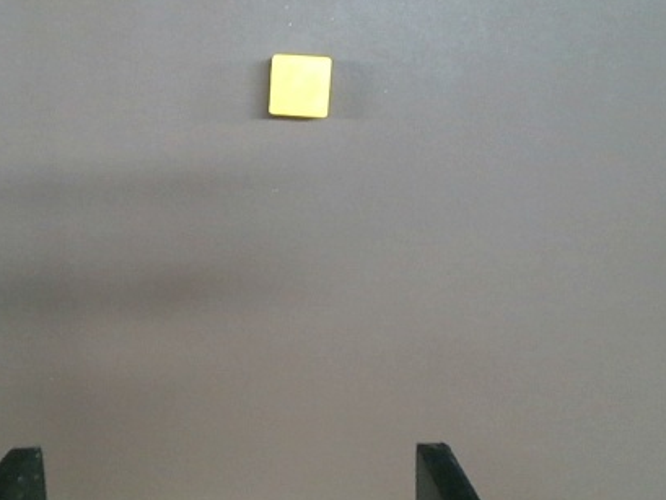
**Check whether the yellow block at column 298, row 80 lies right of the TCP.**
yes

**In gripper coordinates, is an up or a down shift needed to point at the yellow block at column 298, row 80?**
Go up.

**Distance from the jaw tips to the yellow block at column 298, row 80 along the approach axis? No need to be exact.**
Still 15in.

